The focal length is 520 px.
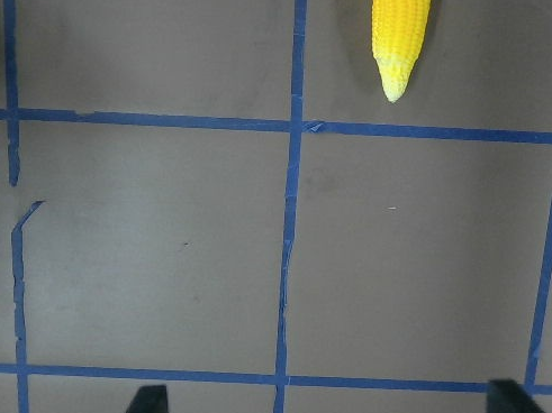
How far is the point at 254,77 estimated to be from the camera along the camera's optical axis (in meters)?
0.443

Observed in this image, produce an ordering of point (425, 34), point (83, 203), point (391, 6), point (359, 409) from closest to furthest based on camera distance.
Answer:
point (391, 6), point (425, 34), point (83, 203), point (359, 409)

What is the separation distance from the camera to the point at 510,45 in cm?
43.6

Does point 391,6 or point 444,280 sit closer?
point 391,6

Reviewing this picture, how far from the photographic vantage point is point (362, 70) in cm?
44.1

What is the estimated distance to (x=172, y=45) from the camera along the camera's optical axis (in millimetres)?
439

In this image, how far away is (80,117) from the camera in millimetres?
450

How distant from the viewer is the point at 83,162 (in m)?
0.457

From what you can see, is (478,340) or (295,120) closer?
(295,120)

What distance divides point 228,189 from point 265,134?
0.191 ft

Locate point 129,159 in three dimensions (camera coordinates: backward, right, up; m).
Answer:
(-0.456, -0.127, 0.041)

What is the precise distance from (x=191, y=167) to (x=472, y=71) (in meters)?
0.254

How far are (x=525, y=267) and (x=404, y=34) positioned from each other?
9.43 inches

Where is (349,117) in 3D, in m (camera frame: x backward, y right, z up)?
(-0.448, 0.063, 0.077)

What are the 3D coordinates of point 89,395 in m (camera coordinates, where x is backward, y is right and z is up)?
(-0.496, -0.177, -0.179)

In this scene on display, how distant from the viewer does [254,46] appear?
1.437ft

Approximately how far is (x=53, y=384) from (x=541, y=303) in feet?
1.513

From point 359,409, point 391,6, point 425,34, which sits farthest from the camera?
point 359,409

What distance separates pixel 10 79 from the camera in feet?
1.458

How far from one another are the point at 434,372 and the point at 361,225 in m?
0.160

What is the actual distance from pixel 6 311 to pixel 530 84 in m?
0.507

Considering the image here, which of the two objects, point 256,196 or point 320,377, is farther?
point 320,377

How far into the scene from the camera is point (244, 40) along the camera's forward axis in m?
0.437
